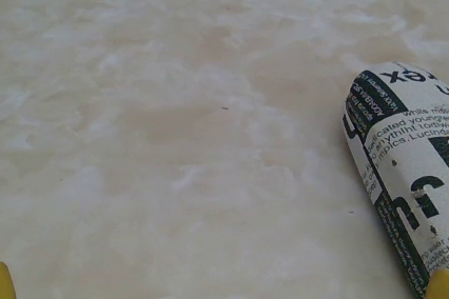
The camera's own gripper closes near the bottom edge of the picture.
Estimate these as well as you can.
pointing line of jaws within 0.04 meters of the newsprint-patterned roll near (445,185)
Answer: no
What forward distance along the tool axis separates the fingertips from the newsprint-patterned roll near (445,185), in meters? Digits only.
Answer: 0.058
